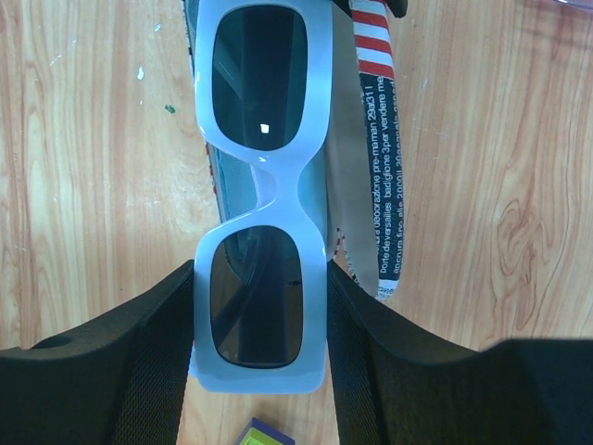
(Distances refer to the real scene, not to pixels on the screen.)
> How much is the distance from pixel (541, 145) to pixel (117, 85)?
Approximately 244 mm.
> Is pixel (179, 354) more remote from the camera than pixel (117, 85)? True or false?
false
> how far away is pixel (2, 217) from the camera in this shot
233 mm.
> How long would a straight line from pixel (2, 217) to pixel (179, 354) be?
Best guess: 197 mm.
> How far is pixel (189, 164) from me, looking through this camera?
Maybe 230 mm.
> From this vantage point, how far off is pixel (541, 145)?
Depth: 232 mm.
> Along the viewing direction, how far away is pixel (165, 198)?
234 mm or so.
